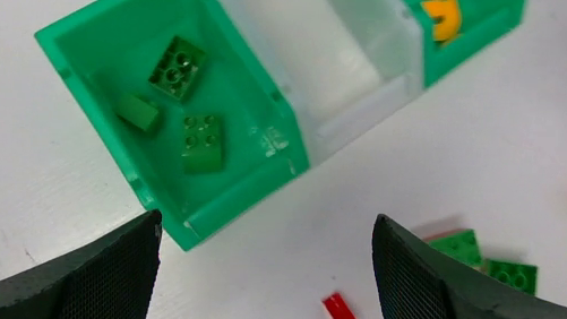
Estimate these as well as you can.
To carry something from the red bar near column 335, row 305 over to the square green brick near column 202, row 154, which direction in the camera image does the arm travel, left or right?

left

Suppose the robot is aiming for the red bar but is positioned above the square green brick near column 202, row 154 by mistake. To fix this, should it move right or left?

right

